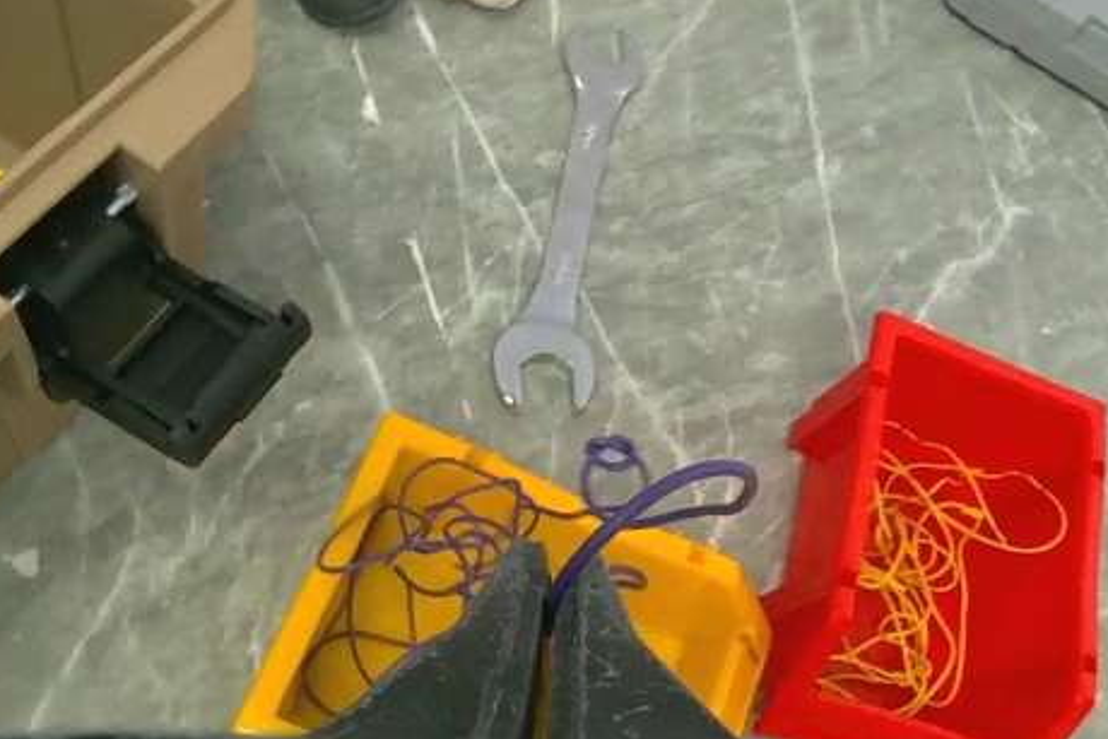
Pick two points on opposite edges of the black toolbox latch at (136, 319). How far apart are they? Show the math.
Real size: about 4.8 cm
Edge pixels: (78, 401), (177, 262)
Apparent size = sqrt((177 - 78)^2 + (401 - 262)^2) = 171 px
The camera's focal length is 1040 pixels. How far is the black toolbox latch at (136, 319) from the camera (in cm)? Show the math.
Distance from the camera = focal length * real size / apparent size = 1040 * 4.8 / 171 = 29.2 cm
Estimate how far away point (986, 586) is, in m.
0.485
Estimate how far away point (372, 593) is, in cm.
41.2
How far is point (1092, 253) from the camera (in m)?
0.613
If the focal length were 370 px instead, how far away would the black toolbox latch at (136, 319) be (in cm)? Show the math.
Distance from the camera = focal length * real size / apparent size = 370 * 4.8 / 171 = 10.4 cm
